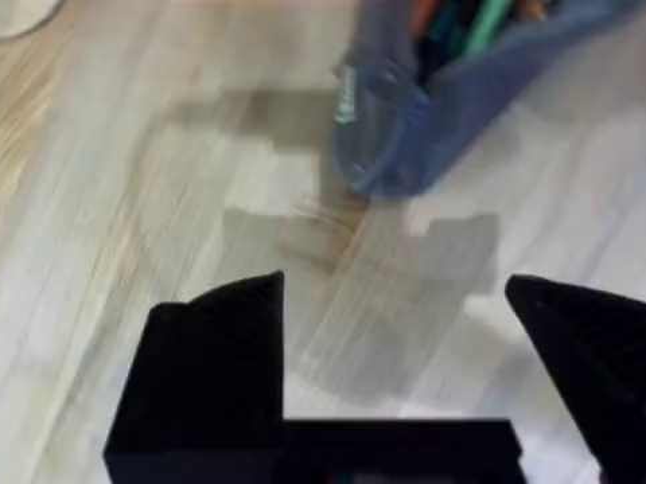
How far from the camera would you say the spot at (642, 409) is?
Around 14.8 centimetres
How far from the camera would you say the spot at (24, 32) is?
Around 31.2 centimetres
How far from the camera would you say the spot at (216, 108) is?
Around 32.8 centimetres
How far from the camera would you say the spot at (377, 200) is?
Around 34.0 centimetres
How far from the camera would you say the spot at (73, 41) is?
Around 31.8 centimetres
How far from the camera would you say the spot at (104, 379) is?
Around 35.7 centimetres
